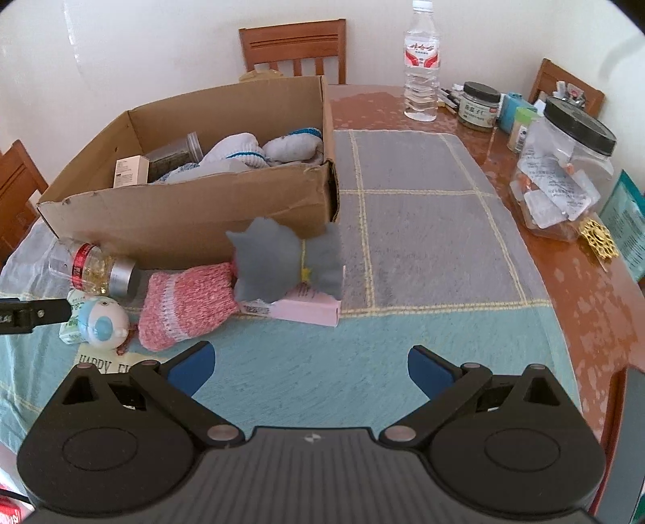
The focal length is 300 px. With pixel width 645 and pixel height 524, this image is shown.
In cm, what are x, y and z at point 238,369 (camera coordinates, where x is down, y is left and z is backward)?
(6.7, 5.3, -20.6)

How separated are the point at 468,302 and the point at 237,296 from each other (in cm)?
18.2

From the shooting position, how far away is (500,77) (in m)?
0.873

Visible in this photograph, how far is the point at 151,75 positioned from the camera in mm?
904

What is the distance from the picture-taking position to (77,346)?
0.220 metres

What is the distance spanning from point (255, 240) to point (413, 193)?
21.3cm

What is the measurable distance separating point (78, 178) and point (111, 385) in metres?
0.310

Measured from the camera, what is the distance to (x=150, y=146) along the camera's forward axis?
14.54 inches

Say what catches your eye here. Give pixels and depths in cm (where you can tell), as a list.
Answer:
- large clear canister (564, 169)
- pink flat box (306, 308): 20.9 cm
- water bottle (421, 65)
- table (597, 290)

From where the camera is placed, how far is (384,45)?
857mm

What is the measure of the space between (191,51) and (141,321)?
1.166 metres

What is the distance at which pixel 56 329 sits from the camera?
23.0cm

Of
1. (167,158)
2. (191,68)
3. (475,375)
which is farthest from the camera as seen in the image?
(191,68)

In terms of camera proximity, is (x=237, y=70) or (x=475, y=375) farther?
(x=237, y=70)

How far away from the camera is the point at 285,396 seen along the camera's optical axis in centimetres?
19.2

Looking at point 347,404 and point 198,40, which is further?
point 198,40

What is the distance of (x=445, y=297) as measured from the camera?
0.754ft

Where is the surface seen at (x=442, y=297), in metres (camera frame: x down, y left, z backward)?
(0.017, -0.107, -0.230)
